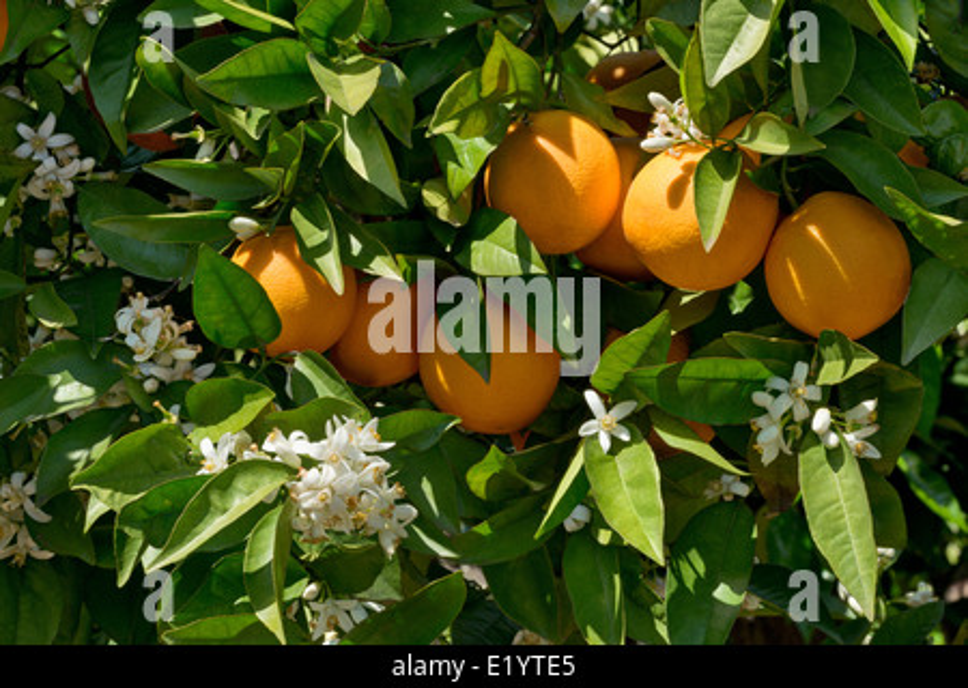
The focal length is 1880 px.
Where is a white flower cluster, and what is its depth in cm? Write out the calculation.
Position in the image: (328, 480)
Endpoints: (205, 439), (416, 514)
Span in the image = √((416 − 205)² + (514 − 439)²) = 224 px
Actual span ≈ 11.1 cm
Depth = focal length × actual span ÷ span in the image = 1880 × 11.1 ÷ 224 = 93.2 cm
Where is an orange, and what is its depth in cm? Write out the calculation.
Position in the image: (680, 224)
Endpoints: (629, 192), (762, 256)
Span in the image = √((762 − 629)² + (256 − 192)²) = 148 px
Actual span ≈ 7.7 cm
Depth = focal length × actual span ÷ span in the image = 1880 × 7.7 ÷ 148 = 97.8 cm
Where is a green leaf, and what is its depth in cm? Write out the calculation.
Position in the image: (840, 517)
Endpoints: (812, 433), (872, 618)
Span in the image = √((872 − 812)² + (618 − 433)²) = 194 px
Actual span ≈ 9.7 cm
Depth = focal length × actual span ÷ span in the image = 1880 × 9.7 ÷ 194 = 94.0 cm
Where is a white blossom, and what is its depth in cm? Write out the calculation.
Position in the image: (605, 420)
Endpoints: (592, 390), (624, 441)
Span in the image = √((624 − 592)² + (441 − 390)²) = 60 px
Actual span ≈ 3.2 cm
Depth = focal length × actual span ÷ span in the image = 1880 × 3.2 ÷ 60 = 100.3 cm
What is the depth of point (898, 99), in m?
0.969
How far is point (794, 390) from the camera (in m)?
0.973
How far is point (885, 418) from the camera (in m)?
1.003
